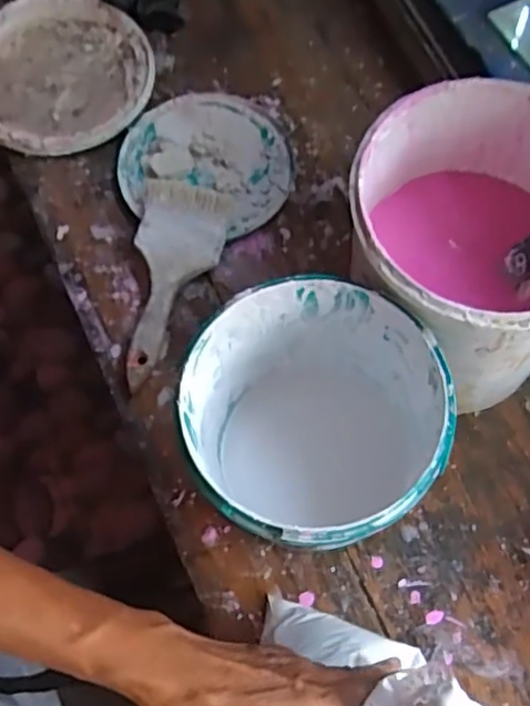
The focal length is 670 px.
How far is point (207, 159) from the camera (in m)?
0.623
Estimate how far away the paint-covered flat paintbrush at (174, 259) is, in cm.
58.9
